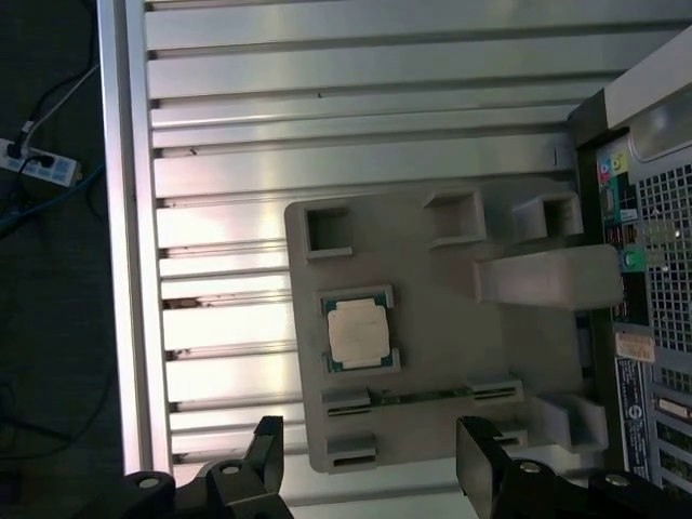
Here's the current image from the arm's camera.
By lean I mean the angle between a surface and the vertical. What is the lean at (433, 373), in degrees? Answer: approx. 89°
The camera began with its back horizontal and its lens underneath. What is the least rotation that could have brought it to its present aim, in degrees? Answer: approx. 4°
